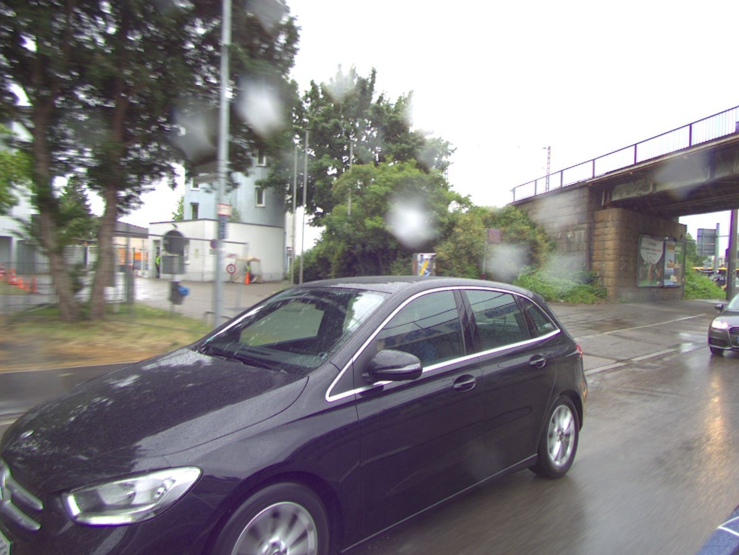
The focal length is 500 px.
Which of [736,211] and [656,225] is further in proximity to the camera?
[736,211]

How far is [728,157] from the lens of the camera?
20.3 m

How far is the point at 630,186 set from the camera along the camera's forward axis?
25.9m

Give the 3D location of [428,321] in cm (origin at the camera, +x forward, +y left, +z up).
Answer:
(365, -42, -31)

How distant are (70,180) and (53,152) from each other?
1.27 metres

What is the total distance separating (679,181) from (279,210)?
949 inches

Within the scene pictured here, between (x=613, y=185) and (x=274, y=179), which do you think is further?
(x=274, y=179)

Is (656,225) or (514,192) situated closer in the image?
(656,225)

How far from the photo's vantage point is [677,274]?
1226 inches

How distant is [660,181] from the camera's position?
2386 cm

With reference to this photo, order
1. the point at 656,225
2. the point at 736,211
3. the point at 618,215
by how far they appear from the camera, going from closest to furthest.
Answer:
1. the point at 618,215
2. the point at 656,225
3. the point at 736,211

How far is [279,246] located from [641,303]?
21744 millimetres

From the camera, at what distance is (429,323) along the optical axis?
11.7 feet

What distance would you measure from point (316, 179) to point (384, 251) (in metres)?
9.49

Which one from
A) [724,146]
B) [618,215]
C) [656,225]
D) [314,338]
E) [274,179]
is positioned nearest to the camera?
[314,338]

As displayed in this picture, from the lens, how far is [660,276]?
29.1 m

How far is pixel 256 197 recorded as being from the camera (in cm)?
3816

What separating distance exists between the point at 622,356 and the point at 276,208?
28760 millimetres

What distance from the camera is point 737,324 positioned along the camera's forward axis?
10780mm

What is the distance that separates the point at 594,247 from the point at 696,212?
965cm

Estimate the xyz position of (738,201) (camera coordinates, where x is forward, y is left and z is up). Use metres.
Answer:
(28.99, -20.31, 4.02)

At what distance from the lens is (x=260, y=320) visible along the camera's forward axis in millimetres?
3726

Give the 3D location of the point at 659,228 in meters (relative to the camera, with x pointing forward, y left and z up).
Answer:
(29.08, -16.17, 2.62)
